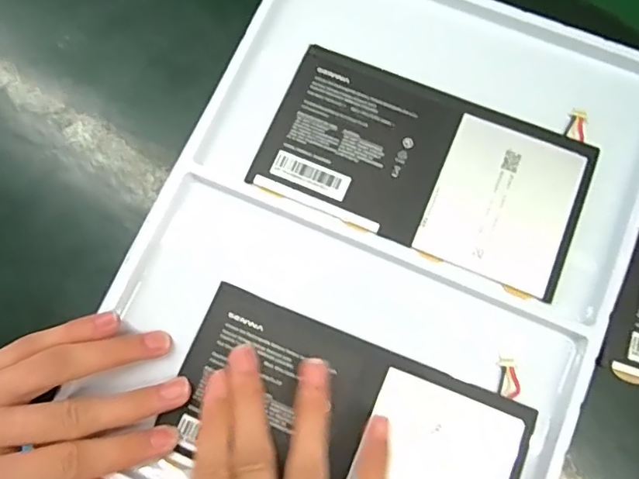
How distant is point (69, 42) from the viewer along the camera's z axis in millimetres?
326

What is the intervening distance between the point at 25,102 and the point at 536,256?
0.987ft

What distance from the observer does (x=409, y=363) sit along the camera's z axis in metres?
0.27

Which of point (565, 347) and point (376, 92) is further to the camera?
point (376, 92)

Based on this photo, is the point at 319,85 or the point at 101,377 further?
the point at 319,85

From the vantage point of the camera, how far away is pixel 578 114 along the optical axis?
30.1 cm

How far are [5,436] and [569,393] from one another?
26.3cm

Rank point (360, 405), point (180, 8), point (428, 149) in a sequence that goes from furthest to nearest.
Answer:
point (180, 8) → point (428, 149) → point (360, 405)

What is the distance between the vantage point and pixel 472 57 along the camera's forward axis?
30.9 cm

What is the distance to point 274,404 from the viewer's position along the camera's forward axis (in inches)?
10.63

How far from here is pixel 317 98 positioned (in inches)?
12.03

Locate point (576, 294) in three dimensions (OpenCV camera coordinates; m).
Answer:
(0.131, 0.028, 0.275)

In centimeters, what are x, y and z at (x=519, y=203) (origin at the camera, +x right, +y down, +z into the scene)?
(10.7, -1.9, 28.9)

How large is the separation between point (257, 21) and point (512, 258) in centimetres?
19.6

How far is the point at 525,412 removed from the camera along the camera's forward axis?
26.7 cm

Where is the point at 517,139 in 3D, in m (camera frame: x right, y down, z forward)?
(0.110, -0.056, 0.298)

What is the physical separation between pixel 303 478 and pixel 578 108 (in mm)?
244

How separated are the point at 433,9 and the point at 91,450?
0.973 ft

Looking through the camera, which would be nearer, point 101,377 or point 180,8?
point 101,377

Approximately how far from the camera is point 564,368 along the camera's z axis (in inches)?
10.55

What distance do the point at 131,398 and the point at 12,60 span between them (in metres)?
0.21

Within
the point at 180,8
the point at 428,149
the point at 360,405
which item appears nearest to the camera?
the point at 360,405

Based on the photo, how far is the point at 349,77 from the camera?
0.31 meters
